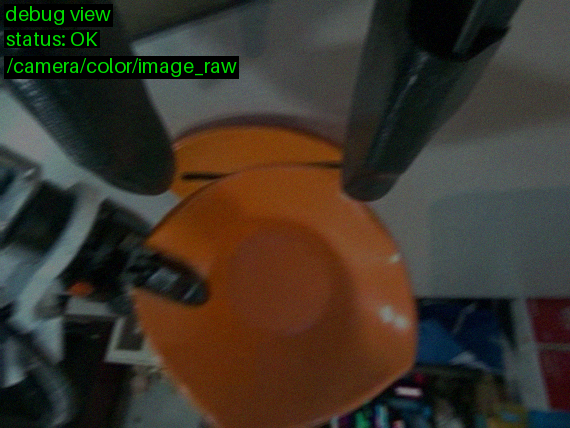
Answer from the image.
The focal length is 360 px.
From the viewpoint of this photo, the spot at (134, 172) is 8.3 centimetres away.
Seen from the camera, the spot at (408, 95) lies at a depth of 5.9 centimetres.
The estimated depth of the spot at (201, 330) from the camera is 29.0 centimetres.
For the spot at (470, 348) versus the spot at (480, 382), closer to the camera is the spot at (470, 348).
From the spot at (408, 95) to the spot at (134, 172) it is 6.0 centimetres.
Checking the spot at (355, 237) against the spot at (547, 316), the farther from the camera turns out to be the spot at (547, 316).
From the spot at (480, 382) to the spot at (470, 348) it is 32.6 centimetres.
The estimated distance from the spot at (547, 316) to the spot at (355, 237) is 64.7 centimetres.
